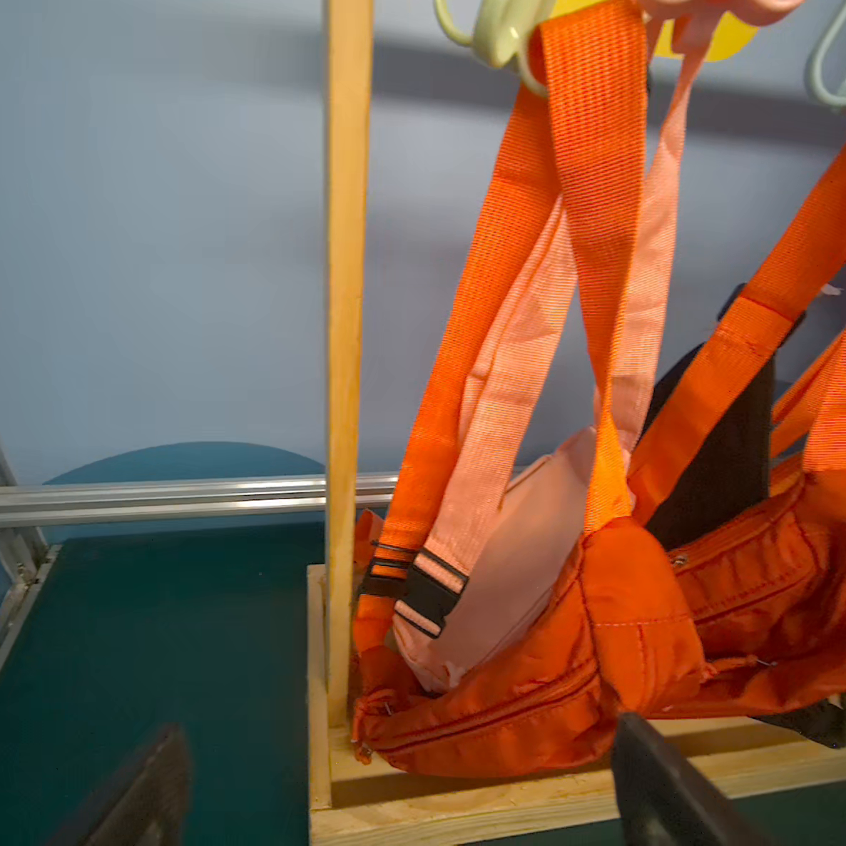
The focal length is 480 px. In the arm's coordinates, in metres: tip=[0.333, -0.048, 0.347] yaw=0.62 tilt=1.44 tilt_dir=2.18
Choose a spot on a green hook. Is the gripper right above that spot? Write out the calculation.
Green hook: at (499, 26)
Going straight down, the gripper lands: below the picture
Error right in the picture ≈ 0.028 m
Error up in the picture ≈ 0.191 m
Picture right, in the arm's axes = (cos(yaw), sin(yaw)) = (cos(0.62), sin(0.62)) = (0.814, 0.581)
Picture up, in the arm's axes = (-sin(yaw), cos(yaw)) = (-0.581, 0.814)
Move = error right · picture right + error up · picture up = 0.028 · (0.814, 0.581) + 0.191 · (-0.581, 0.814) = (-0.088, 0.172) m
Target = tip + move = (0.333, -0.048) + (-0.088, 0.172) = (0.245, 0.124) m
Length of the move = √((-0.088)² + 0.172²) = 0.193 m
Lined up (within 0.02 m)? 0.193 ≥ 0.02, so no
